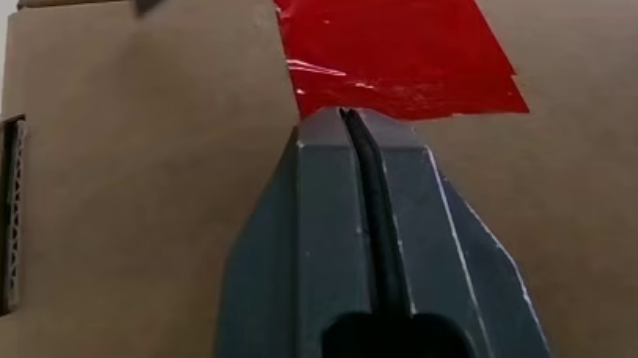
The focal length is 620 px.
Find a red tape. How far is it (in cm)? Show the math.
Location: (395, 41)
Edge pixels: (284, 52), (496, 37)
Span in the image = √((496 - 284)² + (52 - 37)²) = 213 px
Real span ≈ 4.6 cm
Distance = focal length · real span / span in the image = 620 · 4.6 / 213 = 13.4 cm
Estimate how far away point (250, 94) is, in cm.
11.7
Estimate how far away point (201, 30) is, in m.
0.13
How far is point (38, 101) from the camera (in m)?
0.11
